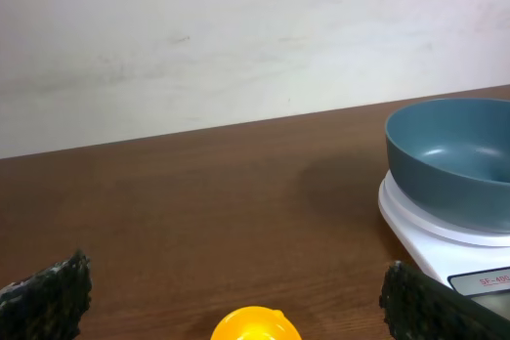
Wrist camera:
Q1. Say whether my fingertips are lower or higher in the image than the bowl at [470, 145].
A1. Lower

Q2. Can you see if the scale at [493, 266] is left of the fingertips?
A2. No

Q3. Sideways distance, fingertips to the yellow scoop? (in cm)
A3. Right 1.1 cm

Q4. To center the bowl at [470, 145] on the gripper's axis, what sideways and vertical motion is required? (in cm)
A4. Right 25.4 cm, down 6.2 cm

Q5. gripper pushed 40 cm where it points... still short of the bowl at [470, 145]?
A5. No

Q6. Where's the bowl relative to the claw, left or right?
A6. Right

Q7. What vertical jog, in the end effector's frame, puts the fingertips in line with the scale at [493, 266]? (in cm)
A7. Down 11.3 cm

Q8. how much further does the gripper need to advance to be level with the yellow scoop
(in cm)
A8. 8.5 cm

